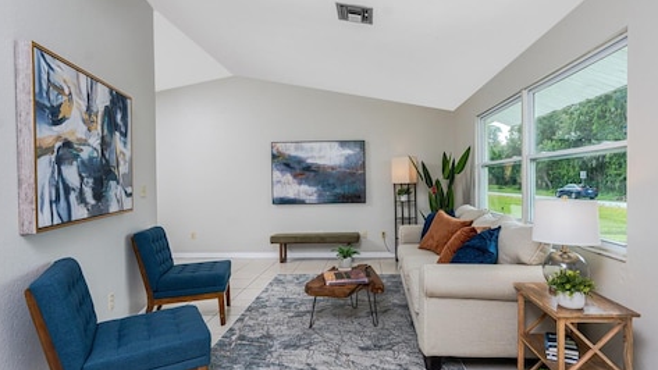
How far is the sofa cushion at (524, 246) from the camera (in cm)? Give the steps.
Edge pixels: (498, 247), (550, 247)
Actual span ≈ 36.3 cm
Apparent span = 550 - 498 = 52 px
Focal length ≈ 360 px
Depth = focal length · actual span / apparent span = 360 · 36.3 / 52 = 251.3 cm
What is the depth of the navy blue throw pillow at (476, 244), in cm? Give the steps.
Edge pixels: (452, 256), (498, 256)
Actual span ≈ 34.2 cm
Apparent span = 498 - 452 = 46 px
Depth = focal length · actual span / apparent span = 360 · 34.2 / 46 = 267.7 cm
